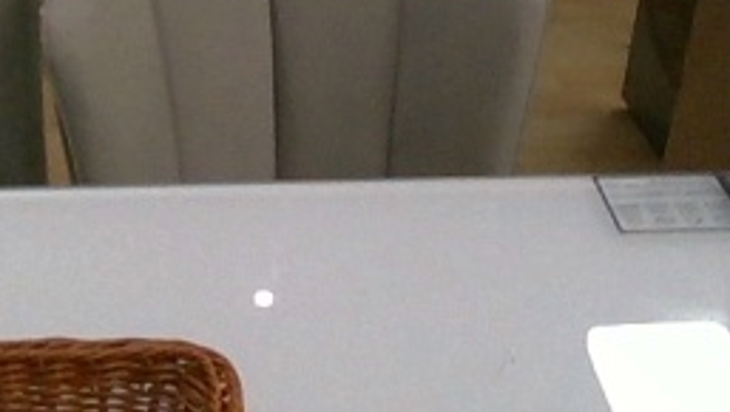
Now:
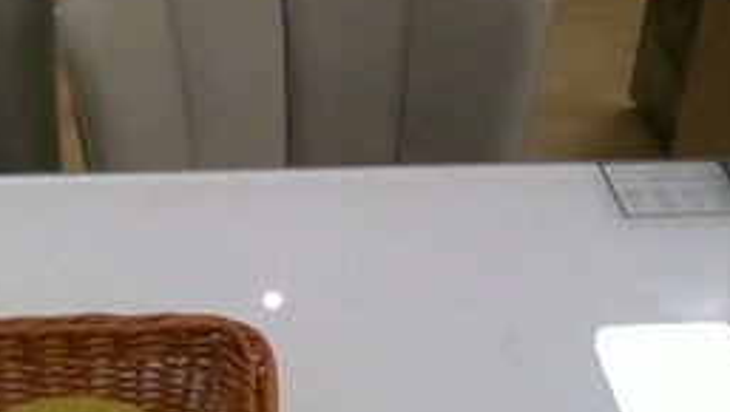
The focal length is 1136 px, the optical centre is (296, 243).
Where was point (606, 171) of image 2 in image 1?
[601, 185]
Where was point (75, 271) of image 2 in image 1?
[55, 290]
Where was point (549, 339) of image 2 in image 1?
[543, 362]
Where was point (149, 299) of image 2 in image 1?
[130, 320]
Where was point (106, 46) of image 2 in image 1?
[89, 55]
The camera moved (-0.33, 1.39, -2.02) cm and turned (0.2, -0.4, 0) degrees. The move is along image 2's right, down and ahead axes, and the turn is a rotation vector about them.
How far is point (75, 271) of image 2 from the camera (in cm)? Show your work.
Match in image 1: (55, 290)
Lens distortion: small
Without the rotation = (55, 290) rotated by (-0.2, 0.4, 0) degrees = (63, 294)
Disparity in y = 294 - 271 = 23 px
Pixels from centre = 294 - 243 = 51 px
Depth = (focal length × move down - pixels from centre × move ahead) / disparity = (1136 × 1.39 - 51 × (-2.02)) / 23 = (1579.04 - (-103.02)) / 23 = 1682.06 / 23 = 73.1 cm
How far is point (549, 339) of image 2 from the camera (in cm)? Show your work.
Match in image 1: (543, 362)
Lens distortion: small
Without the rotation = (543, 362) rotated by (-0.2, 0.4, 0) degrees = (551, 366)
Disparity in y = 366 - 339 = 27 px
Pixels from centre = 366 - 243 = 123 px
Depth = (focal length × move down - pixels from centre × move ahead) / disparity = (1136 × 1.39 - 123 × (-2.02)) / 27 = (1579.04 - (-248.46)) / 27 = 1827.5 / 27 = 67.7 cm
